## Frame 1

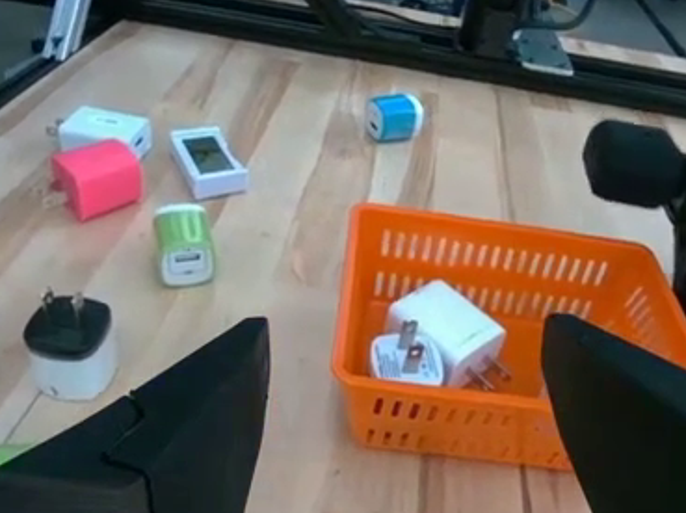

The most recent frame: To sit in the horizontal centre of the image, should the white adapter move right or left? Left.
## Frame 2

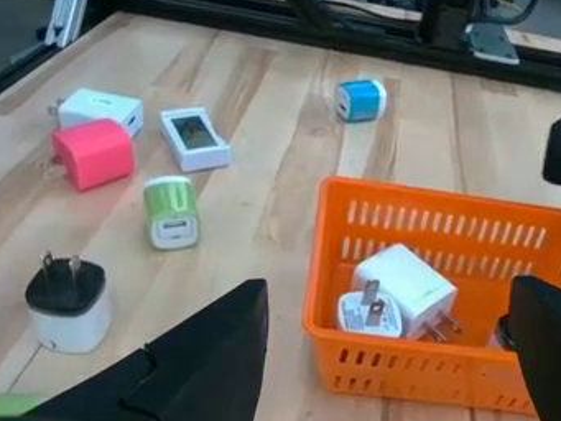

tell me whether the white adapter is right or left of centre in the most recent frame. Right.
